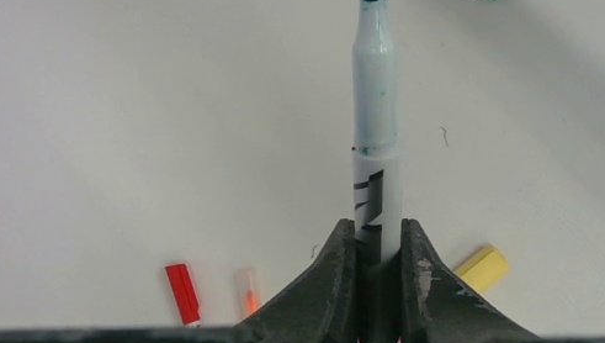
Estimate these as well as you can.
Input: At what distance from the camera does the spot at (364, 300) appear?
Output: Approx. 11.9 cm
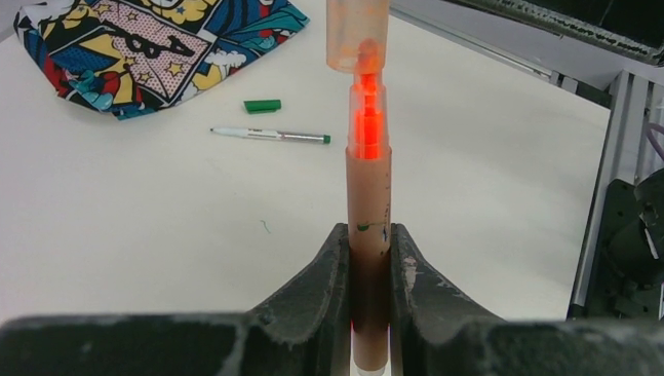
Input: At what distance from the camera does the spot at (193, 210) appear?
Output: Approx. 45.7 cm
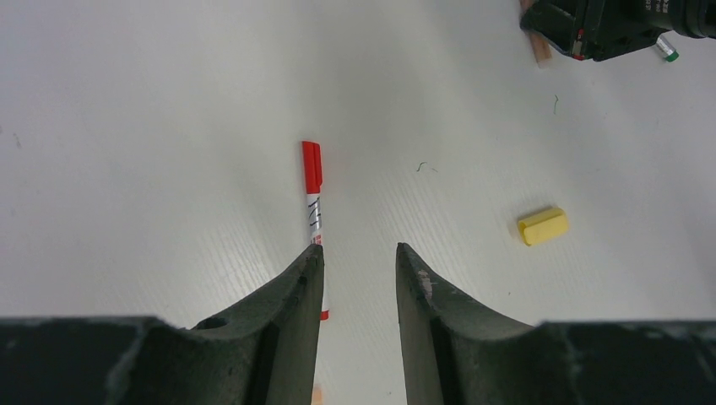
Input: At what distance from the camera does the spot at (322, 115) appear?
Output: Approx. 28.9 cm
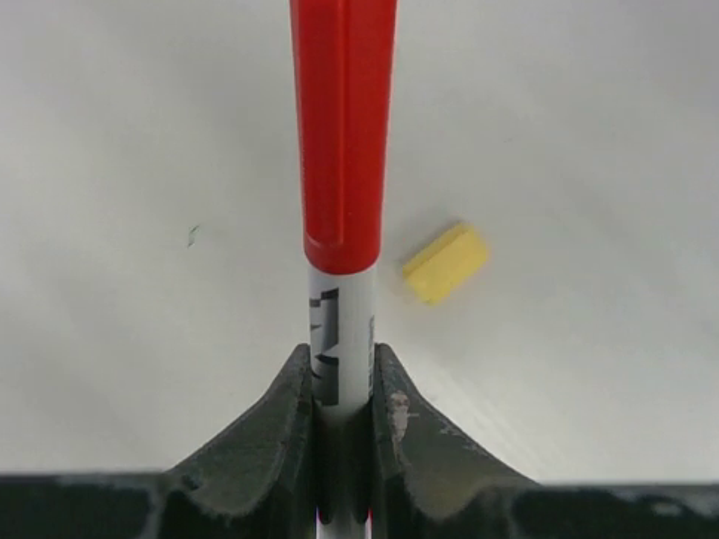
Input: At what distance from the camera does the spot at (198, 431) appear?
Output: Approx. 28.4 cm
